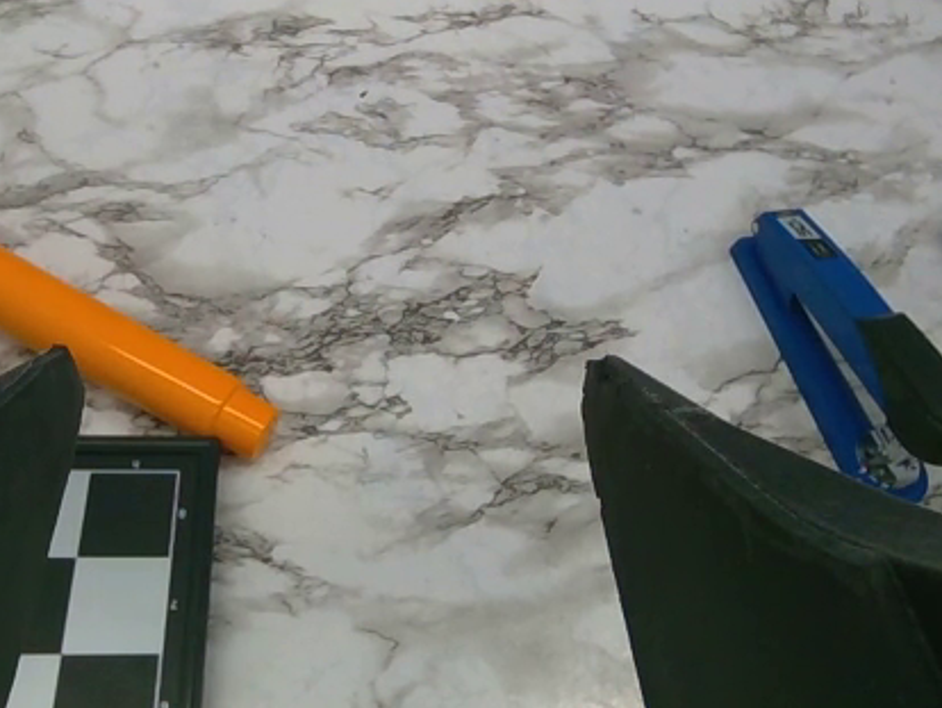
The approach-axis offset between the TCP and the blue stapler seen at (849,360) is 141 millimetres.
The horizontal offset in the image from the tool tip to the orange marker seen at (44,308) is 135 millimetres to the left.
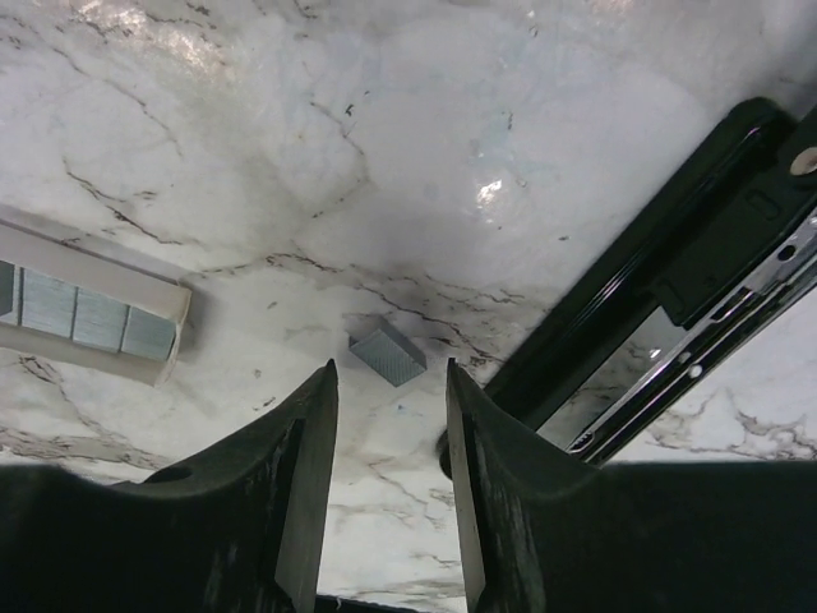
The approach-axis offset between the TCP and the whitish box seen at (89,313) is 5 millimetres.
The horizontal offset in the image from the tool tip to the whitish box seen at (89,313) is 81 millimetres to the left.
